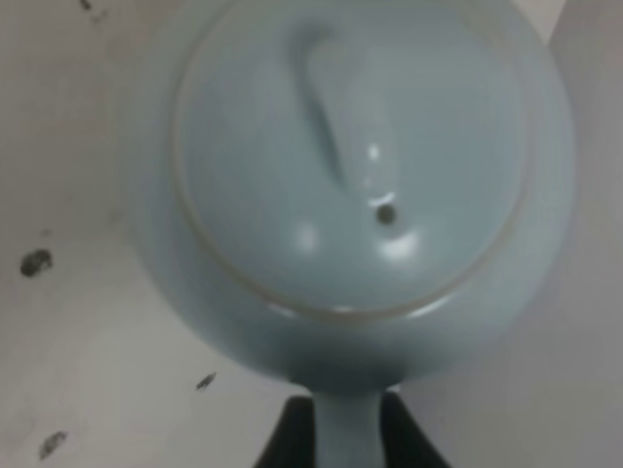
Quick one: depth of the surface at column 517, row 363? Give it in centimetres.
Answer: 45.3 centimetres
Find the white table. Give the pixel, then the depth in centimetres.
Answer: column 37, row 351, 22.7 centimetres
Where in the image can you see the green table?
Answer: The camera can't see the green table from here.
